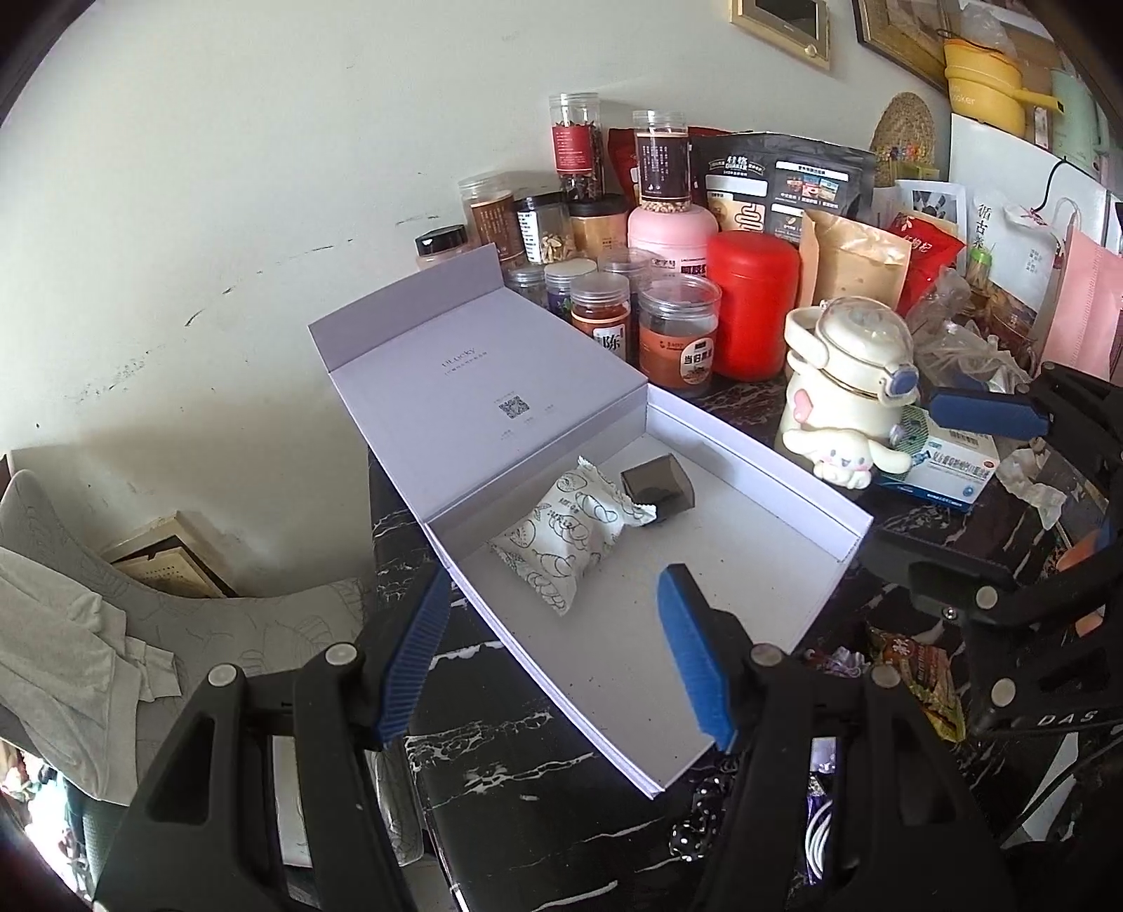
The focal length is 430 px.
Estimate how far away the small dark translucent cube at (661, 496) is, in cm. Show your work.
True size ≈ 4.6 cm
Edges: (646, 462), (671, 516)
Size in the image = √((671 - 646)² + (516 - 462)²) = 60 px
Depth = focal length × true size / size in the image = 430 × 4.6 / 60 = 33.0 cm
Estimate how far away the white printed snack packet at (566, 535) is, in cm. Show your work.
True size ≈ 9.5 cm
Edges: (524, 580), (616, 483)
Size in the image = √((616 - 524)² + (580 - 483)²) = 134 px
Depth = focal length × true size / size in the image = 430 × 9.5 / 134 = 30.5 cm
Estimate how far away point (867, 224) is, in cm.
32.7
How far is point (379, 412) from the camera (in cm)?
35.6
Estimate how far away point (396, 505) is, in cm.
38.3
